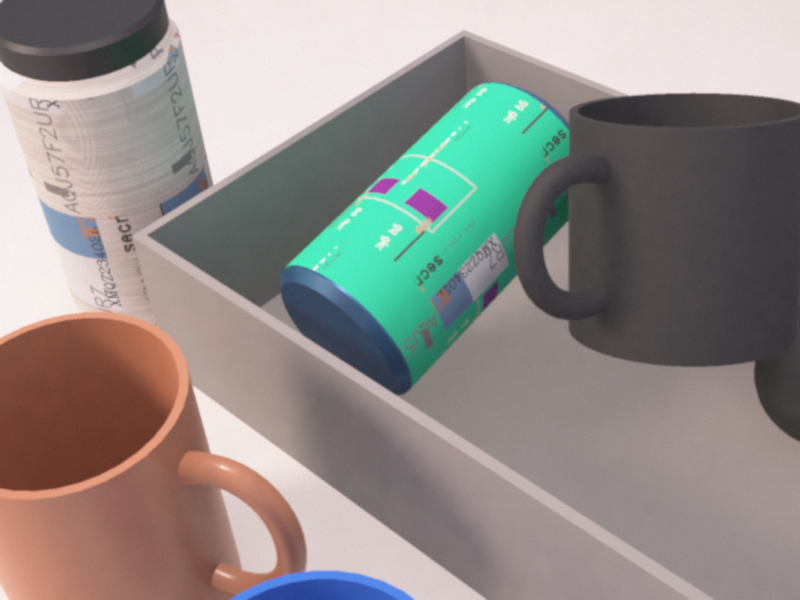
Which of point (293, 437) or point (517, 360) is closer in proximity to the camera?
point (293, 437)

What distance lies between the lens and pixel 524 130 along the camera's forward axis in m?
0.473

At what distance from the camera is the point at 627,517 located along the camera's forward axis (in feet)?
1.501

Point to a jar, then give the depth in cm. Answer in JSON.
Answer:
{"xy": [102, 133], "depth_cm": 48.5}

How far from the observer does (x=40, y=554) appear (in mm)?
373

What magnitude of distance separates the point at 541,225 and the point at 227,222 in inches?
6.77

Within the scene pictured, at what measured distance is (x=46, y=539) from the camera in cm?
36.8

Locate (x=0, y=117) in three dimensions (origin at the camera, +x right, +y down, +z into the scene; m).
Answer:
(-0.229, -0.105, 0.706)

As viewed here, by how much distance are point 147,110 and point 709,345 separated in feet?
0.774

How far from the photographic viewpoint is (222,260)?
1.736 feet

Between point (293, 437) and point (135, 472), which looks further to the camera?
point (293, 437)

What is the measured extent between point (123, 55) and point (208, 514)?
0.598 ft

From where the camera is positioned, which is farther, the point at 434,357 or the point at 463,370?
the point at 463,370

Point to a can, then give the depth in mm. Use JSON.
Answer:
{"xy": [428, 238], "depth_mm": 450}

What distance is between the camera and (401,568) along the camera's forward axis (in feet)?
1.483

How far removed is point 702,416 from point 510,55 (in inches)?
7.56

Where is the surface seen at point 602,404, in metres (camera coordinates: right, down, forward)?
(0.082, 0.043, 0.500)

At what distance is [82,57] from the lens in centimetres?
46.5

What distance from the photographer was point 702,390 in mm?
502
